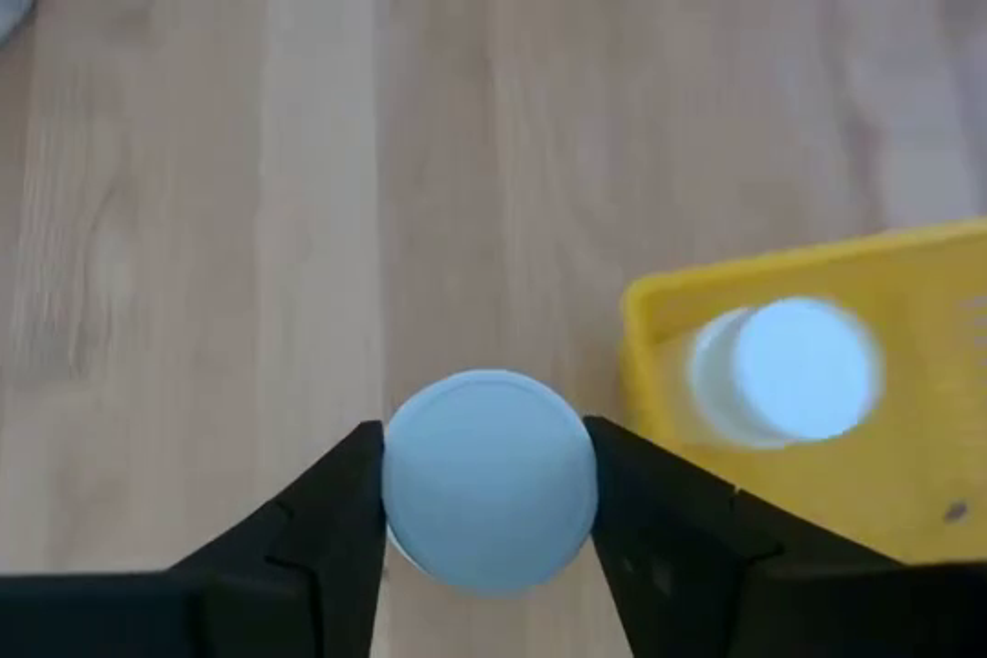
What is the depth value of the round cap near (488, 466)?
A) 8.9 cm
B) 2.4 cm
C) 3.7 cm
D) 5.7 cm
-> A
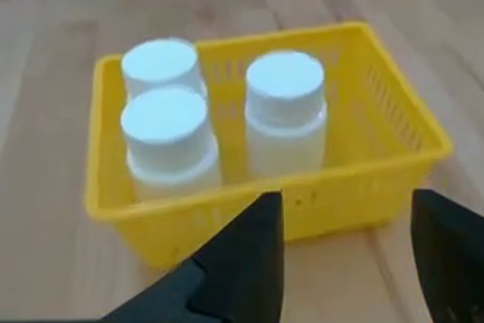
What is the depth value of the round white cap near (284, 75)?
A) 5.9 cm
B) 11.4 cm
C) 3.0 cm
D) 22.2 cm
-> D
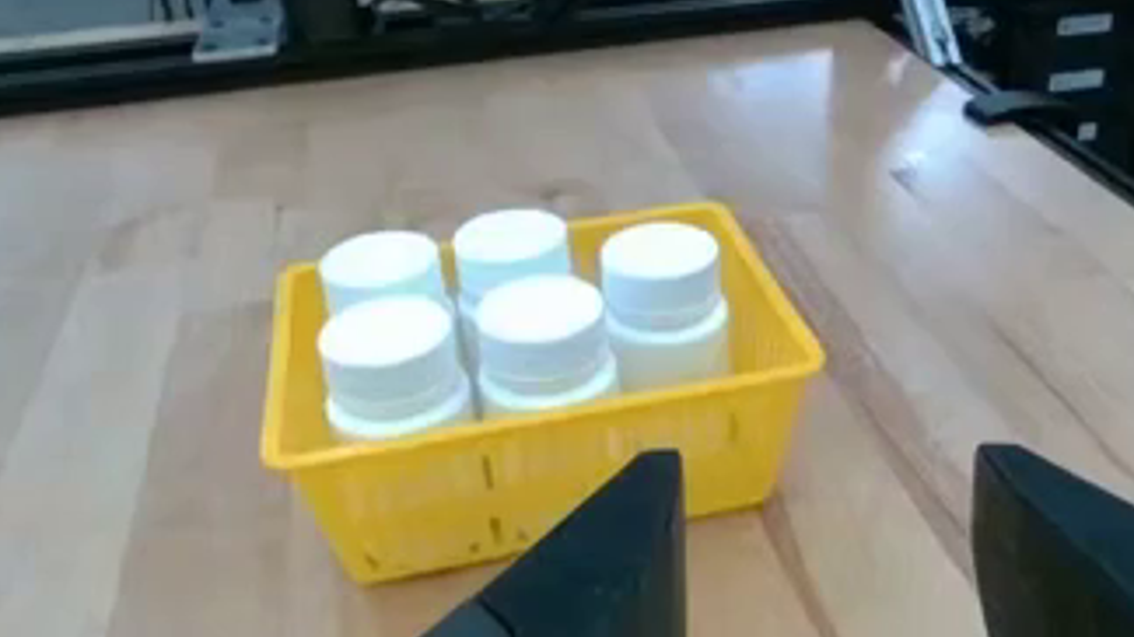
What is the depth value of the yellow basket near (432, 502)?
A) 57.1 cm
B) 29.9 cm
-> B
